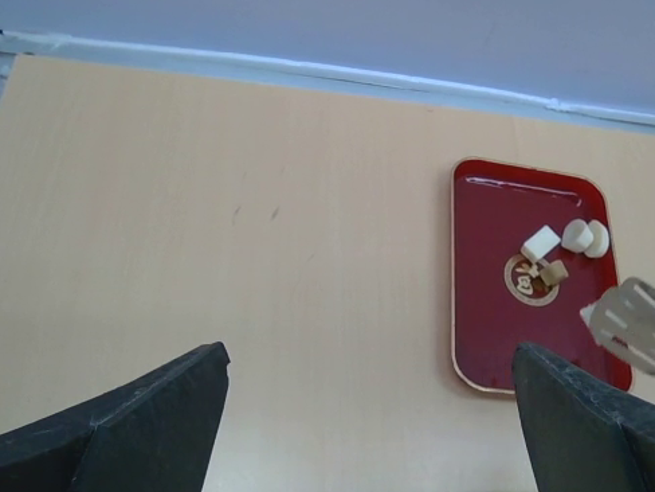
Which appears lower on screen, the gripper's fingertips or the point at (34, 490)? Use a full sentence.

In the camera image, the point at (34, 490) appears lower than the gripper's fingertips.

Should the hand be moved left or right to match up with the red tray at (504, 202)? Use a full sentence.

With respect to the fingers, the red tray at (504, 202) is located on the right.

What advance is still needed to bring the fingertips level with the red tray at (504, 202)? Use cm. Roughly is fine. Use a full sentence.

In the gripper's forward direction, the gap from the tips to the red tray at (504, 202) measures 33 centimetres.

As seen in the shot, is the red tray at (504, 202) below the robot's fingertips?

No.

